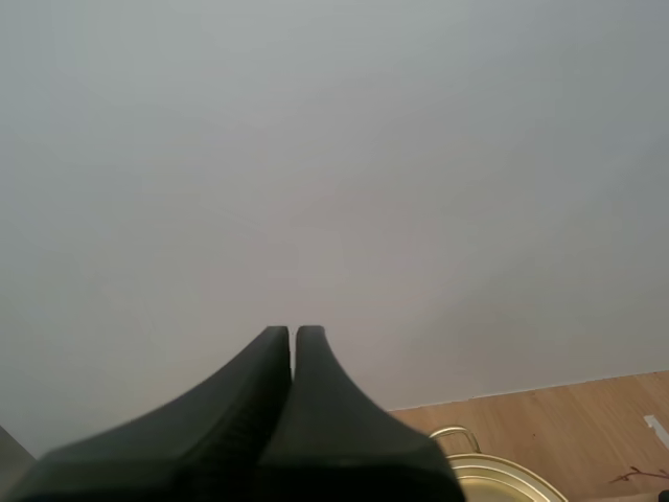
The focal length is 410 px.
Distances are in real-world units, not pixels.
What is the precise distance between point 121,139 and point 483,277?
36.8 centimetres

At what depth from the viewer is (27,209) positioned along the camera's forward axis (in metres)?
0.368

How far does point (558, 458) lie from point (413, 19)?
46.5cm

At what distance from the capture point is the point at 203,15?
0.297m

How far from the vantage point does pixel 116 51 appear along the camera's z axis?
0.306 metres

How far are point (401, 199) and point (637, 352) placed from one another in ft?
1.222

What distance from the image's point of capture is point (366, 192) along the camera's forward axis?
0.374m

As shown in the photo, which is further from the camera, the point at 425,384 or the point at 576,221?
the point at 425,384

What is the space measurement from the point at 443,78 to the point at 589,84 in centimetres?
12.3

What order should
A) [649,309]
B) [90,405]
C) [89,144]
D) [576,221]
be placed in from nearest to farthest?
[89,144] → [576,221] → [649,309] → [90,405]

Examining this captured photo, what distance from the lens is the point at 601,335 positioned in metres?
0.478

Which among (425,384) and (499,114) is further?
(425,384)

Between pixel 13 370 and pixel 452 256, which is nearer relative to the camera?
pixel 452 256

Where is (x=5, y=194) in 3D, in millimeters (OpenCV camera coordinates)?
(-300, -50, 359)

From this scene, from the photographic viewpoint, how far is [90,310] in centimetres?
43.1

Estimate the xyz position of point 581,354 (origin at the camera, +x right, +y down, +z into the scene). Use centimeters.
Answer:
(29.4, 12.8, 49.4)

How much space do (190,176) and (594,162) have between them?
36.5 cm

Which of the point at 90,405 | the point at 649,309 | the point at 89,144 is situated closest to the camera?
the point at 89,144

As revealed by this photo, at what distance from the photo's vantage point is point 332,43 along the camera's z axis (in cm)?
31.0

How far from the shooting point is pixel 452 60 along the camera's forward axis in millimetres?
320

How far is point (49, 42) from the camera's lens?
300 millimetres

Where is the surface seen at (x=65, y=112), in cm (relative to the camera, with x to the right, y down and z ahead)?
(-22.4, -11.2, 32.6)

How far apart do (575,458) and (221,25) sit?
21.38 inches
